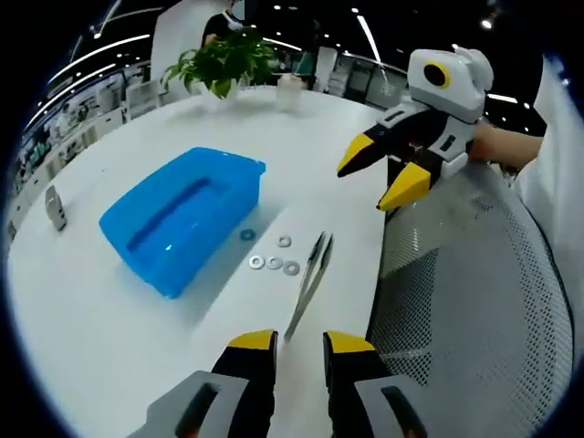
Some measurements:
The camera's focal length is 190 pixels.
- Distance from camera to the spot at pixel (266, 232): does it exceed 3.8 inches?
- Yes.
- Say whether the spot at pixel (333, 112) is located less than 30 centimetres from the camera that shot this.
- No.
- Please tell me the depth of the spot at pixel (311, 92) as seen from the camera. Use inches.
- 47 inches.
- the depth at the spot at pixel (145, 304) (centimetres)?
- 13 centimetres.
